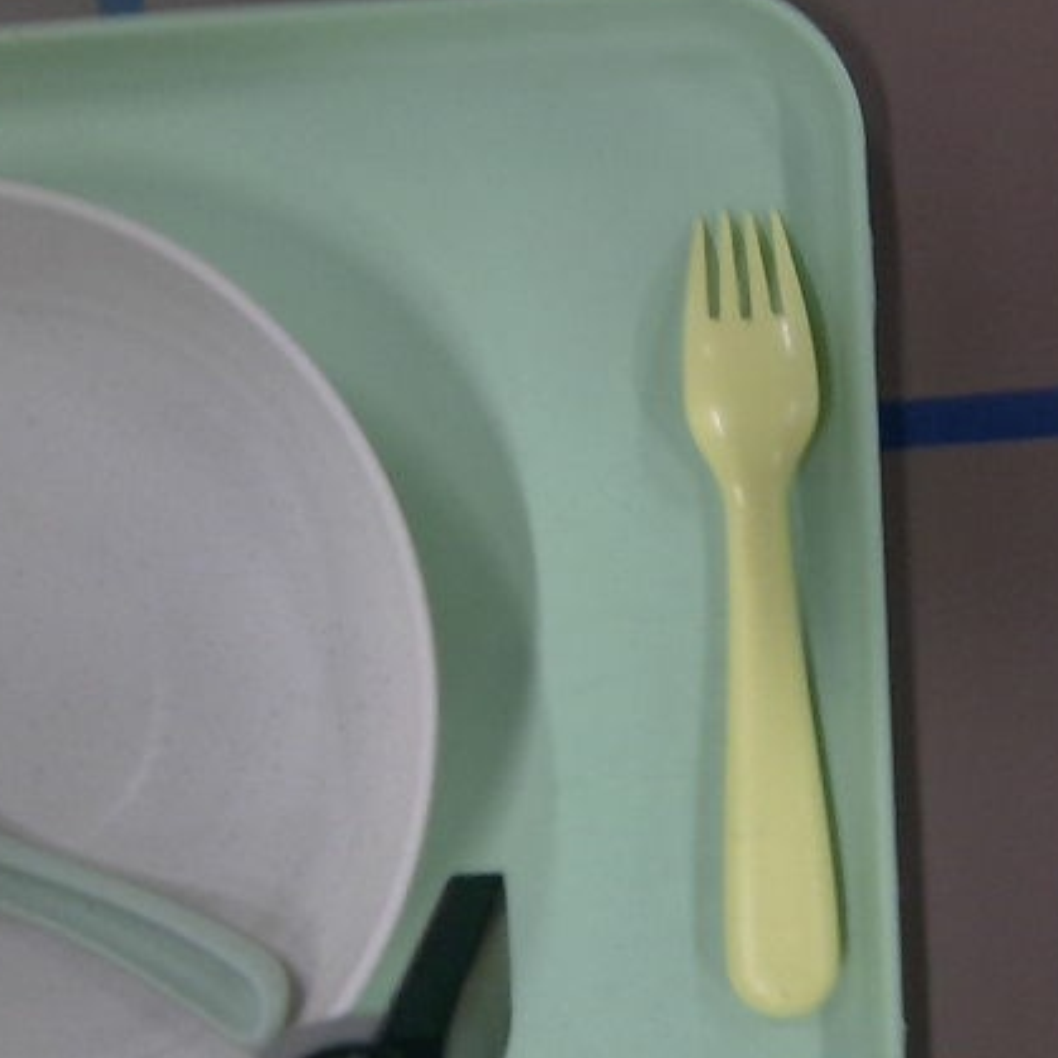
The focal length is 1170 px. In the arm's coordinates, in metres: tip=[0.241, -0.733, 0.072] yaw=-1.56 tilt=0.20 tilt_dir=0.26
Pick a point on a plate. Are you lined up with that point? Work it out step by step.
Plate: pixel (160, 662)
Where the gripper would land: (777, 825)
Error right in the picture ≈ -0.123 m
Error up in the picture ≈ 0.033 m
Picture right, in the arm's axes = (cos(yaw), sin(yaw)) = (cos(-1.56), sin(-1.56)) = (0.011, -1.000)
Picture up, in the arm's axes = (-sin(yaw), cos(yaw)) = (1.000, 0.011)
Move = error right · picture right + error up · picture up = -0.123 · (0.011, -1.000) + 0.033 · (1.000, 0.011) = (0.032, 0.123) m
Goal = tip + move = (0.241, -0.733) + (0.032, 0.123) = (0.273, -0.610) m
Length of the move = √(0.032² + 0.123²) = 0.127 m
Lined up (within 0.02 m)? 0.127 ≥ 0.02, so no
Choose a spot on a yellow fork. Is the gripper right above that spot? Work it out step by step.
Yellow fork: pixel (748, 339)
Where the gripper would land: (777, 825)
Error right in the picture ≈ -0.003 m
Error up in the picture ≈ 0.094 m
Picture right, in the arm's axes = (cos(yaw), sin(yaw)) = (cos(-1.56), sin(-1.56)) = (0.011, -1.000)
Picture up, in the arm's axes = (-sin(yaw), cos(yaw)) = (1.000, 0.011)
Move = error right · picture right + error up · picture up = -0.003 · (0.011, -1.000) + 0.094 · (1.000, 0.011) = (0.094, 0.004) m
Goal = tip + move = (0.241, -0.733) + (0.094, 0.004) = (0.335, -0.729) m
Length of the move = √(0.094² + 0.004²) = 0.094 m
Lined up (within 0.02 m)? 0.094 ≥ 0.02, so no
